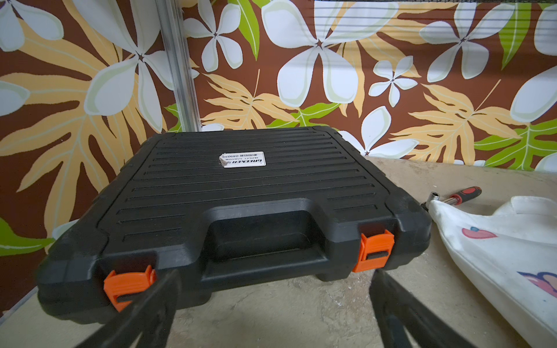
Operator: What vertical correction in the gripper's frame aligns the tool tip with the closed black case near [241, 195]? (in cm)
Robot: down: 3.3 centimetres
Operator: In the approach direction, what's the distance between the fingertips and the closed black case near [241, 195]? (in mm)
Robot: 119 millimetres
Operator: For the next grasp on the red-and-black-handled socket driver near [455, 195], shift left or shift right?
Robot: right
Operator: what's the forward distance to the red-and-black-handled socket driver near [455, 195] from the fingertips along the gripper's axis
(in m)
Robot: 0.215 metres
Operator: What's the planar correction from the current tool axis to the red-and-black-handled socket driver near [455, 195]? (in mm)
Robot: right: 304 millimetres; down: 96 millimetres
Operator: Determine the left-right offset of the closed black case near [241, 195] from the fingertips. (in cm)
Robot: left: 3.9 centimetres
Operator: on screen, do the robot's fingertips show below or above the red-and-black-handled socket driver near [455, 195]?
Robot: below
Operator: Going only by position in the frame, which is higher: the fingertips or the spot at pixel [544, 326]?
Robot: the fingertips
